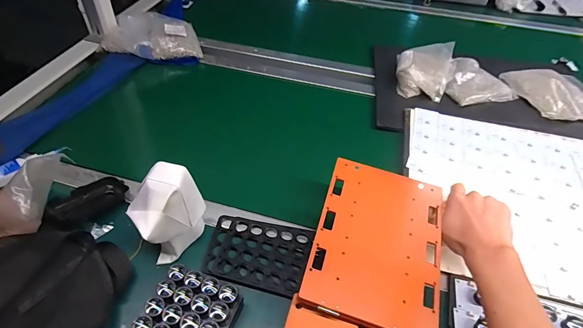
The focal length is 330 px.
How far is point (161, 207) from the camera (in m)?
0.426
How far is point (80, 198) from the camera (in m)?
0.505
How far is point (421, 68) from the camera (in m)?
0.745
